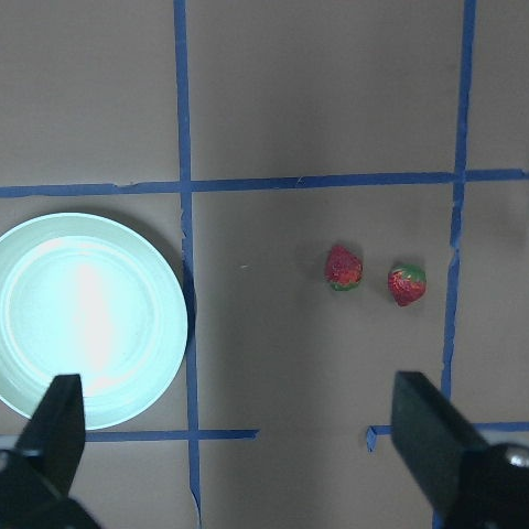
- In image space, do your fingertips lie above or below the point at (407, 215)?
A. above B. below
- B.
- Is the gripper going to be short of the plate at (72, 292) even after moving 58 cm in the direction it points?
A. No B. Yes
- A.
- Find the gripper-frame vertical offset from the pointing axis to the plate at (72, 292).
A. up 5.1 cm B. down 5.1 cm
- B.
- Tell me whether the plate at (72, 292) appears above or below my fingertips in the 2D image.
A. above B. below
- A.
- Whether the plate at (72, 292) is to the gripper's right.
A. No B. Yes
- A.
